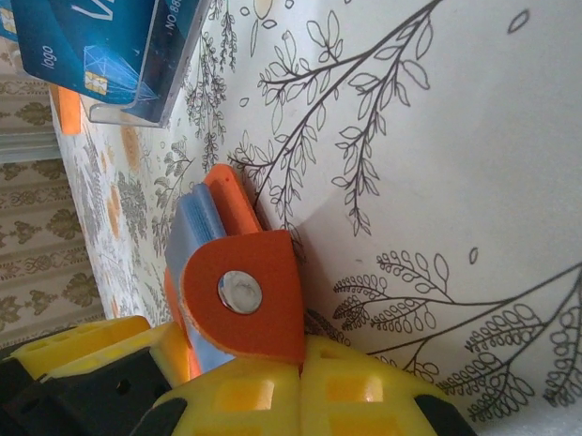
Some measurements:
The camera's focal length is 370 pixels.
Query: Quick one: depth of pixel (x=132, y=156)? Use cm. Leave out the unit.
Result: 23.7
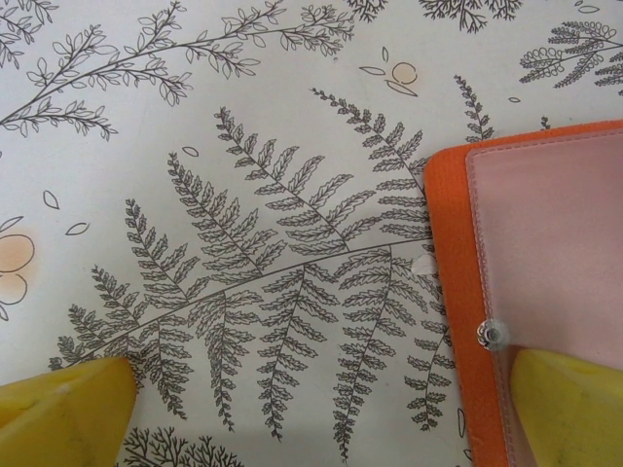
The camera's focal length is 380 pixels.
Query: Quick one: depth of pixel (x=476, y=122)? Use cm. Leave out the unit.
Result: 11.2
